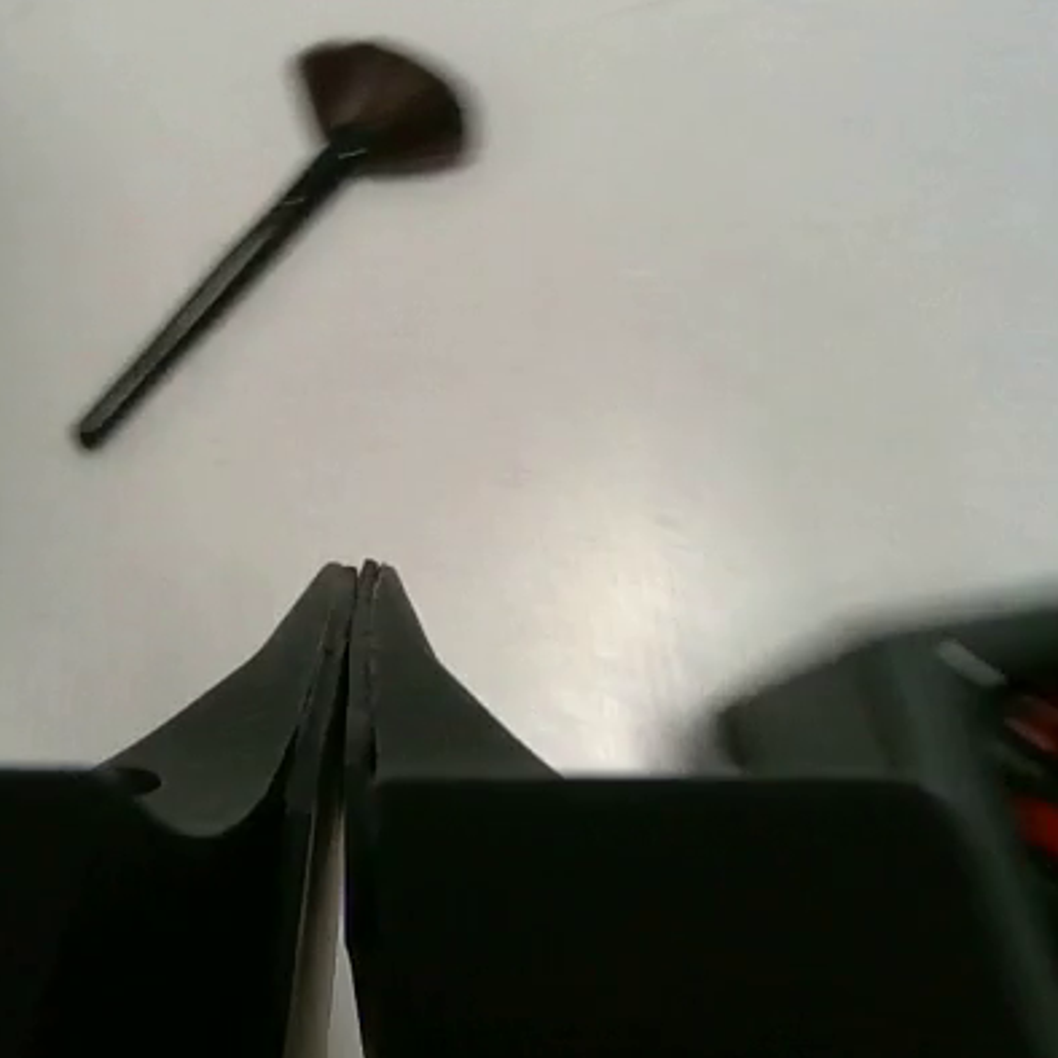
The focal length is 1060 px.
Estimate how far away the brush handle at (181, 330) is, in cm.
37.1
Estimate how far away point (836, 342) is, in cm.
34.5
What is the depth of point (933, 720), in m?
0.185
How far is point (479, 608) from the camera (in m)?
0.327
